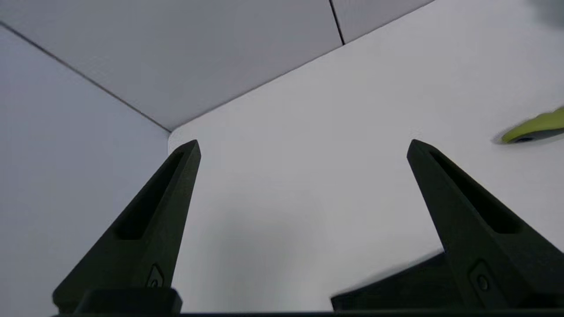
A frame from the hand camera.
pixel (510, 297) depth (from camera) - 0.07 m
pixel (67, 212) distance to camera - 0.35 m
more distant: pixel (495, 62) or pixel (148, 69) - pixel (148, 69)
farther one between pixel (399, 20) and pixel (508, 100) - pixel (399, 20)
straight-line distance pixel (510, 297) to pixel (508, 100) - 0.40 m
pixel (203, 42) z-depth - 0.46 m
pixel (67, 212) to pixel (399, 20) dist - 0.59 m
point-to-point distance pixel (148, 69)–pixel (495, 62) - 0.53 m
